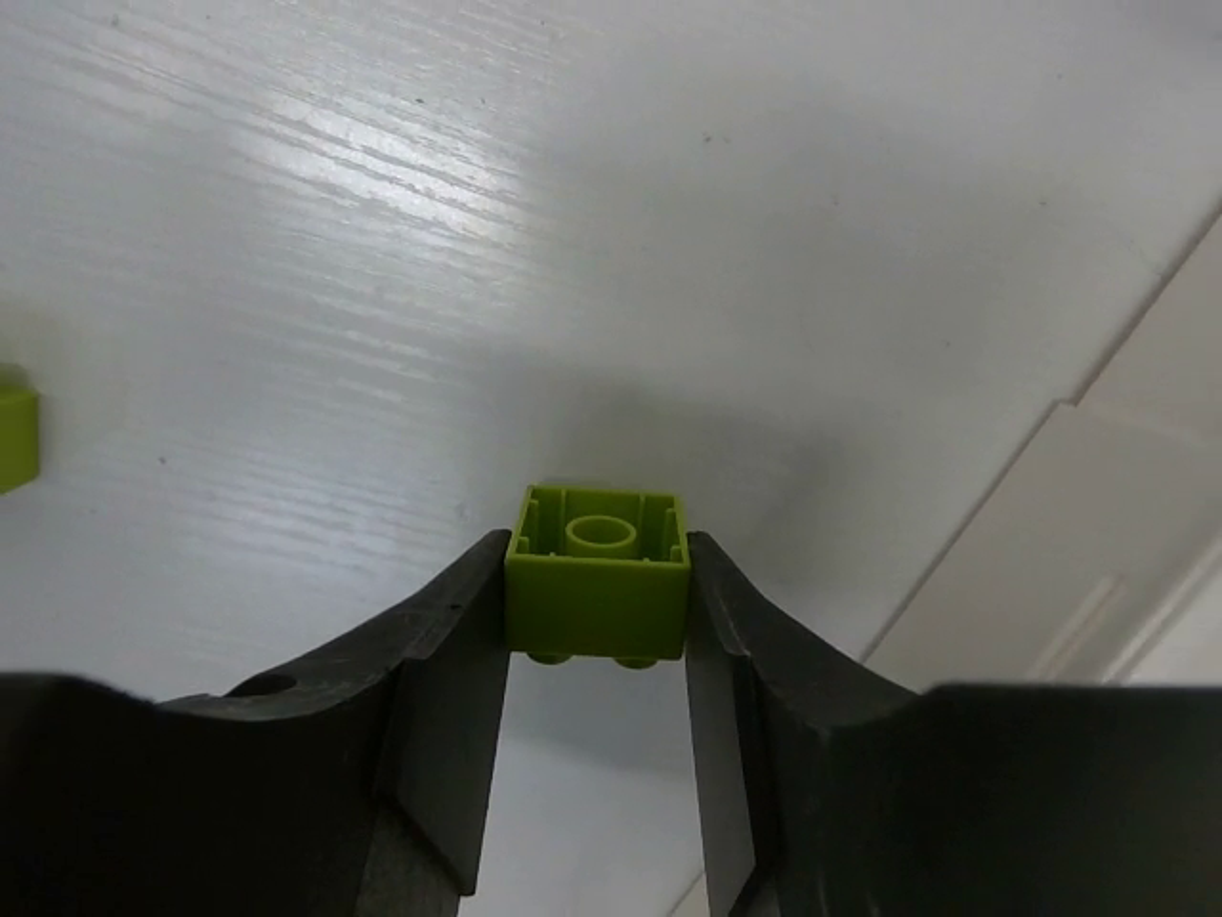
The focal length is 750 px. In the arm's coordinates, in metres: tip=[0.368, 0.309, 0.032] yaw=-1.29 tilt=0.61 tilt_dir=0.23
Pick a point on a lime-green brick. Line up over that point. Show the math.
Lime-green brick: at (596, 562)
Where the gripper would land: (598, 549)
Gap right in the picture ≈ 0.000 m
Gap up in the picture ≈ 0.006 m
Picture right, in the arm's axes = (cos(yaw), sin(yaw)) = (cos(-1.29), sin(-1.29)) = (0.277, -0.961)
Picture up, in the arm's axes = (-sin(yaw), cos(yaw)) = (0.961, 0.277)
Move = gap right · picture right + gap up · picture up = 0.000 · (0.277, -0.961) + 0.006 · (0.961, 0.277) = (0.006, 0.002) m
Target = tip + move = (0.368, 0.309) + (0.006, 0.002) = (0.374, 0.311) m
Distance to move = √(0.006² + 0.002²) = 0.006 m
Lined up to begin with (within 0.02 m)? 0.006 < 0.02, so yes
